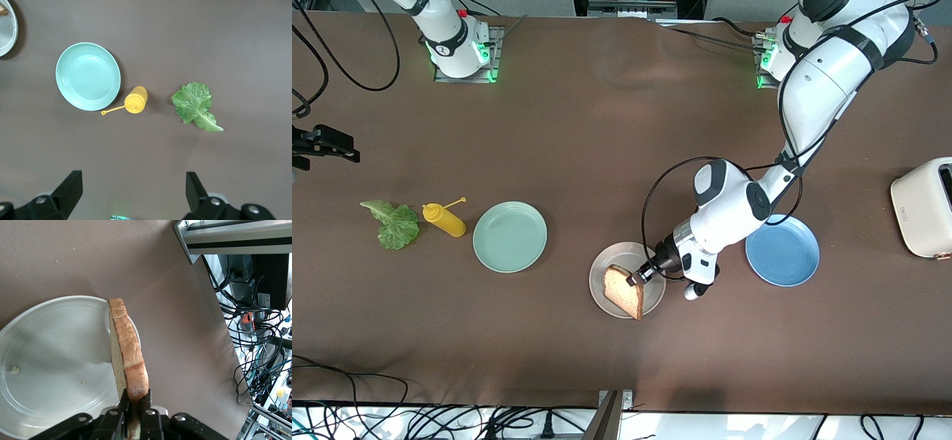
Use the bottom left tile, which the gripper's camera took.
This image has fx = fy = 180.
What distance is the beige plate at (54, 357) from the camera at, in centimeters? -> 22.3
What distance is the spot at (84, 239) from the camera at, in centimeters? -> 21.5
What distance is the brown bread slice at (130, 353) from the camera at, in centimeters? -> 14.6
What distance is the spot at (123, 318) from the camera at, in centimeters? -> 17.4
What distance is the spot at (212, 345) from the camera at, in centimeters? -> 51.9
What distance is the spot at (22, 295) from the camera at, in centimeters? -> 19.2
